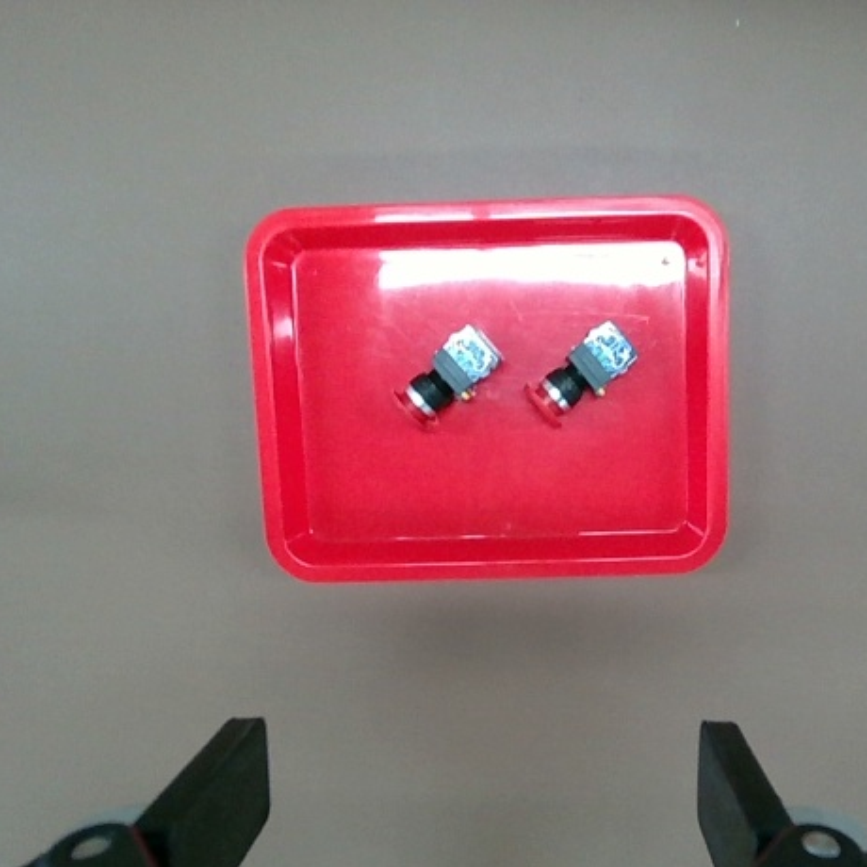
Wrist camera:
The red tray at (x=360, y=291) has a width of 0.329 m.
